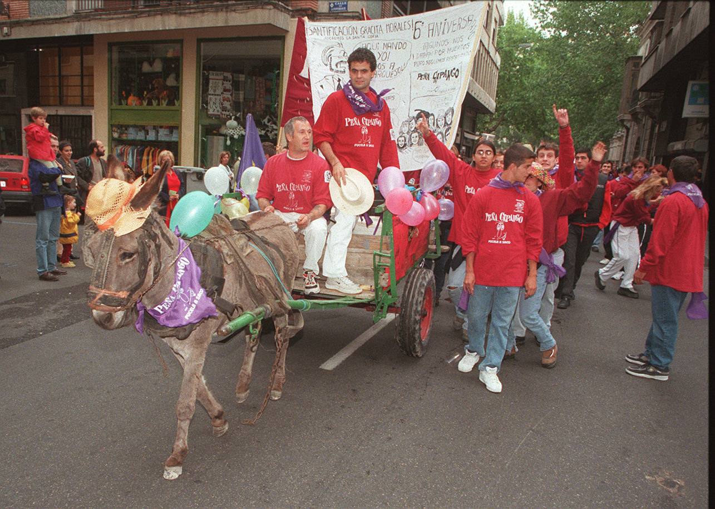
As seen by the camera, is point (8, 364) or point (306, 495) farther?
point (8, 364)

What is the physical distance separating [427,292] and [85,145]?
17872 mm

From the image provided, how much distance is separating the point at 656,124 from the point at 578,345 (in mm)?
21377

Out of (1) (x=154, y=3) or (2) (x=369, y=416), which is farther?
(1) (x=154, y=3)

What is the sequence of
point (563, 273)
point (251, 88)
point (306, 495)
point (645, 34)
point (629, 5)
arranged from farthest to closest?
point (645, 34), point (251, 88), point (563, 273), point (306, 495), point (629, 5)

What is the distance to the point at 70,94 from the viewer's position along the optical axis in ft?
62.0

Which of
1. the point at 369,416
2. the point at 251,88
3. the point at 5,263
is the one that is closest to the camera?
the point at 369,416

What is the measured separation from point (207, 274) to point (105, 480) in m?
1.43

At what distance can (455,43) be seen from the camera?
251 inches

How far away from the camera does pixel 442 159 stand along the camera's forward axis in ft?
19.0

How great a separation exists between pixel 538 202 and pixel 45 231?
281 inches

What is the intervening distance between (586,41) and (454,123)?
2.39 metres

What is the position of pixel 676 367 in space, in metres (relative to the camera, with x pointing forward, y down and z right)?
(5.61, 1.29, 3.64)

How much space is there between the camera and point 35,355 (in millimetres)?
4945

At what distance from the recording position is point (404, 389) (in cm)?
457

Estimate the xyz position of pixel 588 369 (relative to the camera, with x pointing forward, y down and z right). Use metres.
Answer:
(5.37, 1.26, 2.52)

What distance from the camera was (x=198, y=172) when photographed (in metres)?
12.5

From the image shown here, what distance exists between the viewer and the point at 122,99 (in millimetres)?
17594

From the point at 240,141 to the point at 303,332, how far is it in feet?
38.3

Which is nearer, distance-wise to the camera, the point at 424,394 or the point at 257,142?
the point at 424,394

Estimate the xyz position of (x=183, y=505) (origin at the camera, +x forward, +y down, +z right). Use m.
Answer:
(2.91, 1.49, -1.03)

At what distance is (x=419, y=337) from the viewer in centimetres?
498

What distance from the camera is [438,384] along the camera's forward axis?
4707 mm
